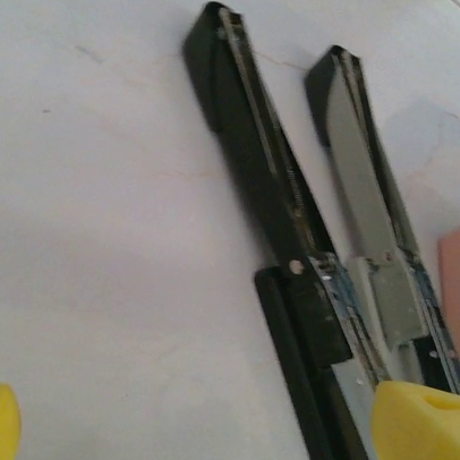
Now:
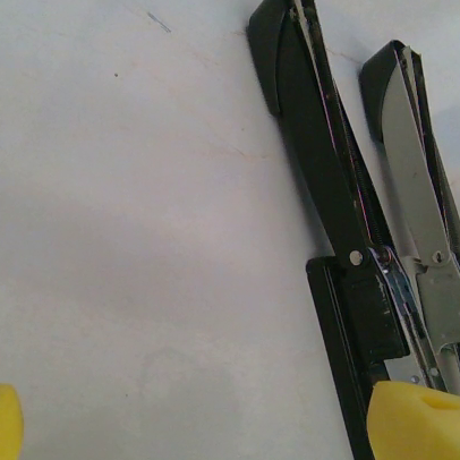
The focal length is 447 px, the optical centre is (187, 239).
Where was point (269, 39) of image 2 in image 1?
[202, 59]
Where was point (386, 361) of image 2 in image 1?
[333, 366]
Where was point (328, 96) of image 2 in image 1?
[260, 110]
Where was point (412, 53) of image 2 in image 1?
[352, 57]
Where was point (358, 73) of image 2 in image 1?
[303, 79]
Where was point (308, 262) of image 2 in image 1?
[255, 273]
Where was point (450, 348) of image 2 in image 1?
[407, 344]
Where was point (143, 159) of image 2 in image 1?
[76, 191]
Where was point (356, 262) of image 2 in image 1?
[297, 271]
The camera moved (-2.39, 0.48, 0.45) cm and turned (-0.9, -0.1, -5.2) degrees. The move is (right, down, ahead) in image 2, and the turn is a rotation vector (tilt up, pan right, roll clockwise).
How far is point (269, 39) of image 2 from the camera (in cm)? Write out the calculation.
Match in image 1: (202, 59)
Lens distortion: small
With the camera's turn undone = (202, 59) rotated by (0.9, 0.1, 5.2) degrees = (220, 53)
Shift in x = 220 - 269 = -49 px
Pixels from centre = 220 - 187 = 33 px
Depth = (focal length × move right - pixels from centre × move ahead) / shift = (447 × (-2.39) - 33 × 0.45) / (-49) = (-1068.33 - 14.85) / (-49) = -1083.18 / (-49) = 22.1 cm
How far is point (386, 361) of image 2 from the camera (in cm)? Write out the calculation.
Match in image 1: (333, 366)
Lens distortion: small
With the camera's turn undone = (333, 366) rotated by (0.9, 0.1, 5.2) degrees = (321, 371)
Shift in x = 321 - 386 = -65 px
Pixels from centre = 321 - 187 = 134 px
Depth = (focal length × move right - pixels from centre × move ahead) / shift = (447 × (-2.39) - 134 × 0.45) / (-65) = (-1068.33 - 60.3) / (-65) = -1128.63 / (-65) = 17.4 cm
